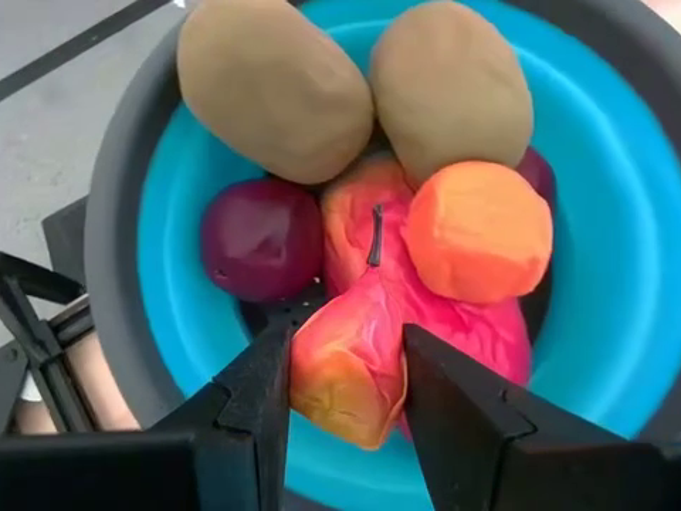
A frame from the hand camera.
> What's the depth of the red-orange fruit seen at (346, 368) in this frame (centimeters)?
~8.8 centimeters
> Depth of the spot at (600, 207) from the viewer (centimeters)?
~17.2 centimeters
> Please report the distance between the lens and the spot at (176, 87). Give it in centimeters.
~15.1 centimeters
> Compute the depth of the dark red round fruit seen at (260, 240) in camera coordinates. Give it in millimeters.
~155 millimeters
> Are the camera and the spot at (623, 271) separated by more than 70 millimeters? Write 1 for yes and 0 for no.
1
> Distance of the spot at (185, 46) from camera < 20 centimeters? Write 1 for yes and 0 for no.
1
